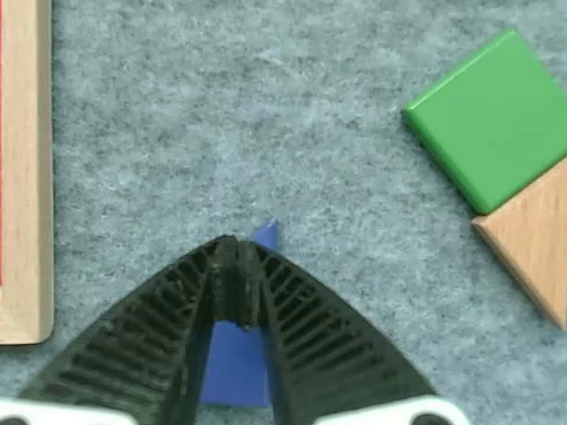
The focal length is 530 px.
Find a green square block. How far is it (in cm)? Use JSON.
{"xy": [497, 121], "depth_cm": 13.5}
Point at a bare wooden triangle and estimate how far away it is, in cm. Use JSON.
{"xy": [531, 230], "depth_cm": 13.5}
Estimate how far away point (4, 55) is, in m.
0.14
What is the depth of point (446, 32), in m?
0.14
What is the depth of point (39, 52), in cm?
13.8
